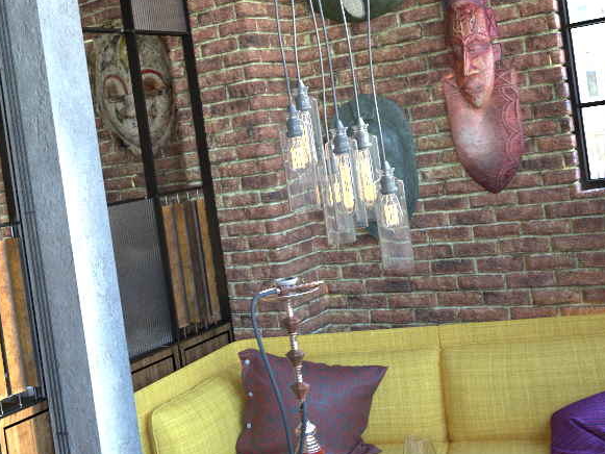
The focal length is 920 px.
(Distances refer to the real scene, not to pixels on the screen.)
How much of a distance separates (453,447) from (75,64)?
1.95 m

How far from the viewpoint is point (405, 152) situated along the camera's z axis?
3.85 m

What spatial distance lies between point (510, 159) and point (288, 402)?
127 centimetres

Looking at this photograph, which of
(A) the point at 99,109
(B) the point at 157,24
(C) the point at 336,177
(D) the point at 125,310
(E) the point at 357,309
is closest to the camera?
(C) the point at 336,177

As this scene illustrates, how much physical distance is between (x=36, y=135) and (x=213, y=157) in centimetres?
117

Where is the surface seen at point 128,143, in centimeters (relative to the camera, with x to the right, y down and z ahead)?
(-88, -42, 458)

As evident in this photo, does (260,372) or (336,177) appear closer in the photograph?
(336,177)

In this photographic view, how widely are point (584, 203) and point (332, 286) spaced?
3.75 ft

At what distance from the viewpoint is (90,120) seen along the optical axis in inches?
117

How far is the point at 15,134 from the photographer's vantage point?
2.91 metres

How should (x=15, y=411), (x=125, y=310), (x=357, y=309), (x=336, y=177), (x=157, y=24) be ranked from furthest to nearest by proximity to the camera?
(x=357, y=309)
(x=157, y=24)
(x=125, y=310)
(x=15, y=411)
(x=336, y=177)

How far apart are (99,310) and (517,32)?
192cm

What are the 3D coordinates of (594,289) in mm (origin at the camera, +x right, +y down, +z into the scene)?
(1095, 233, 3643)

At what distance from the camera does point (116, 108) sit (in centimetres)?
452

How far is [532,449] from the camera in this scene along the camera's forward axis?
11.0 ft

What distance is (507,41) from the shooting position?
365 centimetres

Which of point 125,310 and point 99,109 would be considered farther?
point 99,109

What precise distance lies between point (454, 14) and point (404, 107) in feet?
1.55

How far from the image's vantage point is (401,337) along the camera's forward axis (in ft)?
12.3

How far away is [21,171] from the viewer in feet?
9.61

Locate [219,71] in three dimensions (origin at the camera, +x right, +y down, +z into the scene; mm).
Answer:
(-355, -664, 3870)

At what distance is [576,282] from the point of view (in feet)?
12.0

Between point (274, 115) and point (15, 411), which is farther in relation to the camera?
point (274, 115)
